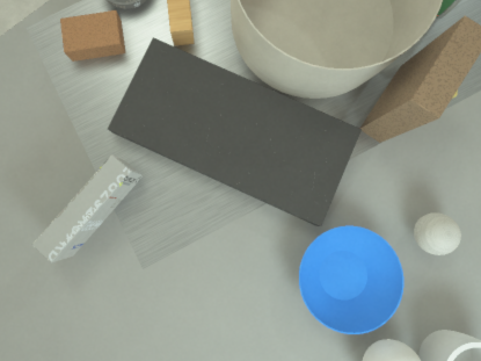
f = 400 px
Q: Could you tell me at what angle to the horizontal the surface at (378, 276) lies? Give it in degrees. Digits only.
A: 39
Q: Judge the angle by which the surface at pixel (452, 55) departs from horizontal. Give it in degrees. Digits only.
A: 0
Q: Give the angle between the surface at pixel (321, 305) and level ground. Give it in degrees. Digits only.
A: 43
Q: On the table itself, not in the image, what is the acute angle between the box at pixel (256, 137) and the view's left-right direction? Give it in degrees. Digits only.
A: 24
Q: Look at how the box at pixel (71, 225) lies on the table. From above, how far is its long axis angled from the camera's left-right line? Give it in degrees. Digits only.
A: 50
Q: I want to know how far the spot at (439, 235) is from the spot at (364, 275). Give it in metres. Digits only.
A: 0.085
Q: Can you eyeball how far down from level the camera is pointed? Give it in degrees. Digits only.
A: 85
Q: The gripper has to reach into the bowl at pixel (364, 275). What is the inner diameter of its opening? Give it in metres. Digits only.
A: 0.102
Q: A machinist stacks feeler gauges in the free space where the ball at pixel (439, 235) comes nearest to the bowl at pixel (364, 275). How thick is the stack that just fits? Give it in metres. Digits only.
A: 0.030
